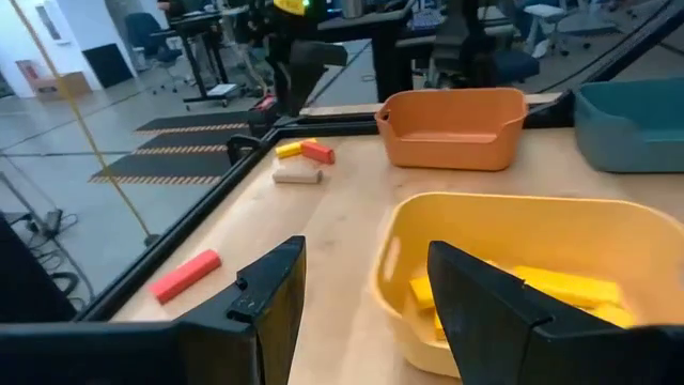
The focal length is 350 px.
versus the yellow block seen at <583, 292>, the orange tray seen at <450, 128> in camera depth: farther
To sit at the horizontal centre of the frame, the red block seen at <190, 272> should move right.
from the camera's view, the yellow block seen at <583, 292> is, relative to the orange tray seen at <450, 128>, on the right.
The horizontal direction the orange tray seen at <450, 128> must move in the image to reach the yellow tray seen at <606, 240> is right.
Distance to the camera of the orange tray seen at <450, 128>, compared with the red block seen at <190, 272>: farther.
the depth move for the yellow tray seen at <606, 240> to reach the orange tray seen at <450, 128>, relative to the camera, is farther
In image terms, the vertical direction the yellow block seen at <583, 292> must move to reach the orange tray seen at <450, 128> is up.
